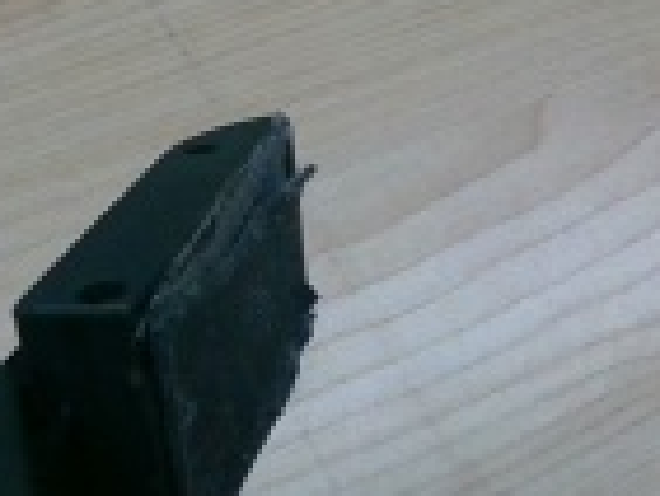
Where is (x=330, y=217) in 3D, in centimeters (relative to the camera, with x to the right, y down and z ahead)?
(0.1, -0.7, 22.2)

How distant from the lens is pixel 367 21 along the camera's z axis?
0.261 m

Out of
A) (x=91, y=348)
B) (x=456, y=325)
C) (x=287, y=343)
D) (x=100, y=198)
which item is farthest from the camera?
(x=100, y=198)

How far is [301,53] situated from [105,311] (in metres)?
0.185

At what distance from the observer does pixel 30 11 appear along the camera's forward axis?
0.265 metres

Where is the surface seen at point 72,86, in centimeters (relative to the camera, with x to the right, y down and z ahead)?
(-5.7, -3.7, 24.9)

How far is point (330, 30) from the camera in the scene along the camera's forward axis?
0.259 meters

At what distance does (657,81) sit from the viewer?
9.63 inches

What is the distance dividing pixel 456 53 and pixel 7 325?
119mm

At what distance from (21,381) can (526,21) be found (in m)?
0.206

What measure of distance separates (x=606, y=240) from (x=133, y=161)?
105 millimetres

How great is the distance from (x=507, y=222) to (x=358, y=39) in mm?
67

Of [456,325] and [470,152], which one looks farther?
[470,152]

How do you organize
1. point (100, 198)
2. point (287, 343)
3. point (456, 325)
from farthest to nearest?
point (100, 198)
point (456, 325)
point (287, 343)

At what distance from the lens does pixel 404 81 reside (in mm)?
247

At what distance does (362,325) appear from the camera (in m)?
0.205

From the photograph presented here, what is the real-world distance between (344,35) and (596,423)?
0.395ft

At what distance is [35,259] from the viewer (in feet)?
0.718

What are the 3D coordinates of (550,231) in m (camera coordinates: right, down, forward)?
(0.048, -0.004, 0.217)

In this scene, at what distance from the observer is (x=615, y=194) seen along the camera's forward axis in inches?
8.79

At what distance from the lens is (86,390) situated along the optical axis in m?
0.079

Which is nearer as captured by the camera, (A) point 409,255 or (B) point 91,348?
(B) point 91,348
